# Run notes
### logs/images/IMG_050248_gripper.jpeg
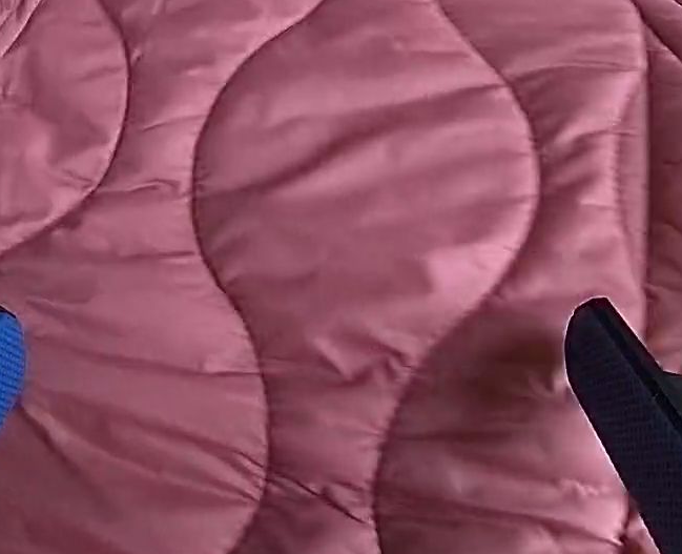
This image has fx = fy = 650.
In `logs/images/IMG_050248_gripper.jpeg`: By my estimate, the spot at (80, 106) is 15 cm from the camera.
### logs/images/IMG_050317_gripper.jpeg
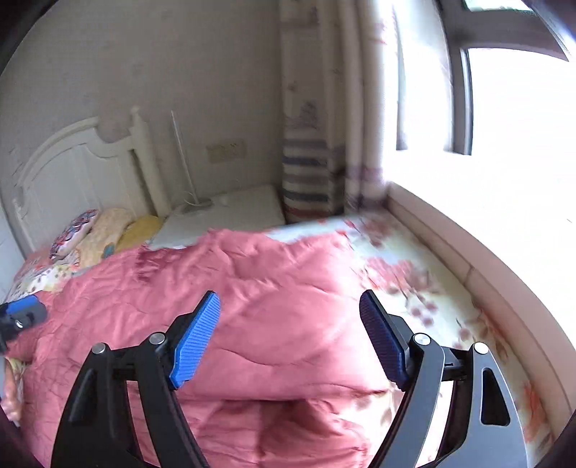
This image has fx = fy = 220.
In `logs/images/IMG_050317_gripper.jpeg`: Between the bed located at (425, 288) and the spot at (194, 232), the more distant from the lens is the spot at (194, 232).
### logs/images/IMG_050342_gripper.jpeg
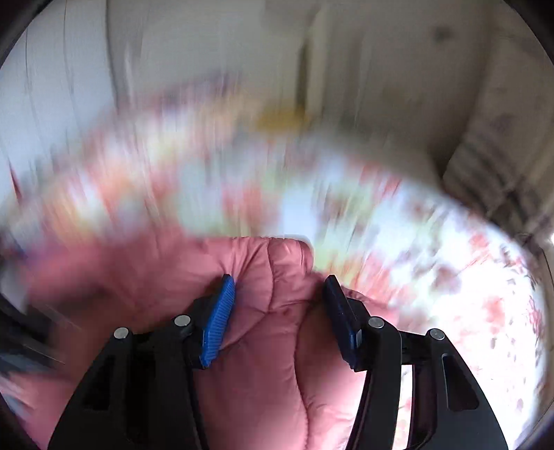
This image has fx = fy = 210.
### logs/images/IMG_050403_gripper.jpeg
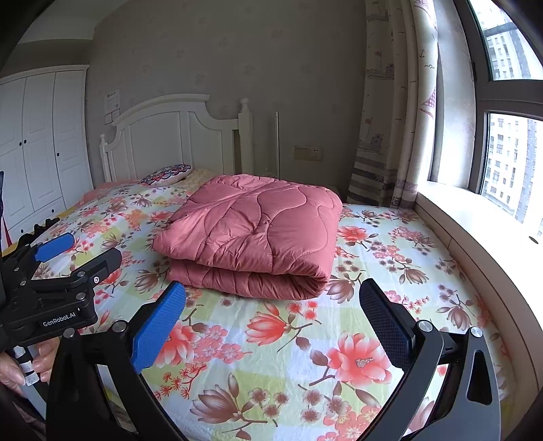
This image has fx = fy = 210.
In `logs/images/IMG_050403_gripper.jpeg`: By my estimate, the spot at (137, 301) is 27 cm from the camera.
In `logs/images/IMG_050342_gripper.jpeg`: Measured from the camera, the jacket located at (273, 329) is 10 cm away.
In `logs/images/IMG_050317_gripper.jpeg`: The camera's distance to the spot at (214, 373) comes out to 17 cm.
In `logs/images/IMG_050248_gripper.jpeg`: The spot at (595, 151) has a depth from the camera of 15 cm.
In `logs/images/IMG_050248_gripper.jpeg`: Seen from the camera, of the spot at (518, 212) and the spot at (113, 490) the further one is the spot at (518, 212).
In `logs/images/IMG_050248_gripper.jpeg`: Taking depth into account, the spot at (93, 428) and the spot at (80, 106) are 8 cm apart.
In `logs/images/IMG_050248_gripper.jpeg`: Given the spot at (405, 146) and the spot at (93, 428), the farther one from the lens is the spot at (405, 146).
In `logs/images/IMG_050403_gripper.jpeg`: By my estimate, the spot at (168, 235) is 26 cm from the camera.
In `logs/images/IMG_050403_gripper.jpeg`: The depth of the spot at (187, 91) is 116 cm.
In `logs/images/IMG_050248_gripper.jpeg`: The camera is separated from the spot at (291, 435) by 12 cm.
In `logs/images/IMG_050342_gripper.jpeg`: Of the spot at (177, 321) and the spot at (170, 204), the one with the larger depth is the spot at (170, 204).
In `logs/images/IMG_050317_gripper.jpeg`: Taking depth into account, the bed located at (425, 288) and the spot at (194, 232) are 74 cm apart.
